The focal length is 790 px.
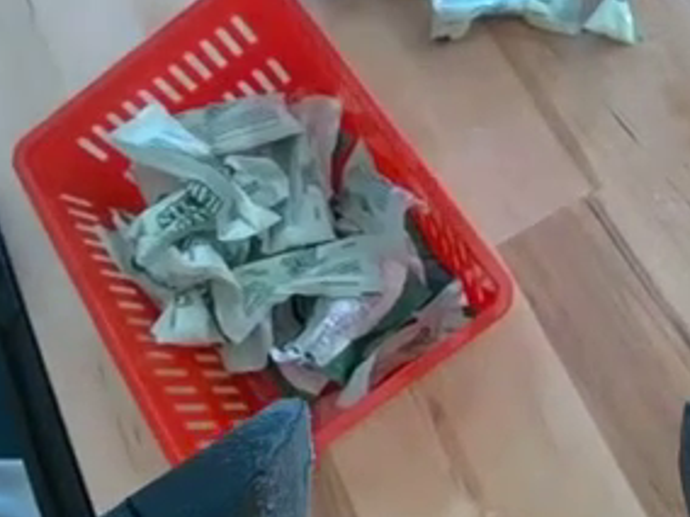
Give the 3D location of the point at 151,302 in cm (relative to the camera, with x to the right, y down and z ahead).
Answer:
(-6.7, 1.6, 28.7)

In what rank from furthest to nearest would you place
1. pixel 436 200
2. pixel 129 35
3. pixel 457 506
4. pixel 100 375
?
pixel 129 35
pixel 100 375
pixel 457 506
pixel 436 200

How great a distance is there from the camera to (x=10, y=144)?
0.37 m

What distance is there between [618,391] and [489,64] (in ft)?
0.43

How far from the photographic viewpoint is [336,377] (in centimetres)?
25.8

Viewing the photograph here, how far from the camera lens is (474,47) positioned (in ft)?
1.00

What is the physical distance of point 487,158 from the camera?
11.45 inches

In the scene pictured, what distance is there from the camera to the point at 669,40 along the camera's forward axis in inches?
10.98

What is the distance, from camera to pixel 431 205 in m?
0.24

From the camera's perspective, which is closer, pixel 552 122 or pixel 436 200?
pixel 436 200

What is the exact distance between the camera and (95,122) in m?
0.29

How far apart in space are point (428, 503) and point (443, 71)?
6.37 inches

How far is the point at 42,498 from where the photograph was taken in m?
0.32

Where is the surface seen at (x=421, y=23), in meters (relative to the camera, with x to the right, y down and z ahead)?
(0.031, -0.093, 0.315)

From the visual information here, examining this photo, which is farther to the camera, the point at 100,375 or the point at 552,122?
the point at 100,375

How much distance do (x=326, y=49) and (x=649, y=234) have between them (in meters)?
0.12

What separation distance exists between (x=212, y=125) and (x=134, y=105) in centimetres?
3.0

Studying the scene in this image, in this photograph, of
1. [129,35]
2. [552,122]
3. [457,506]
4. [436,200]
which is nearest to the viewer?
[436,200]

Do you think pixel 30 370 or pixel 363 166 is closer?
pixel 363 166

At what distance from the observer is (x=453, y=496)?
0.26 metres

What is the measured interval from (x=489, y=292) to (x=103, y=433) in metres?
0.17

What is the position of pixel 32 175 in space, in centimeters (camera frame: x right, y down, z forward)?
(-10.6, -2.8, 28.5)

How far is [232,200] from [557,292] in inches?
4.55
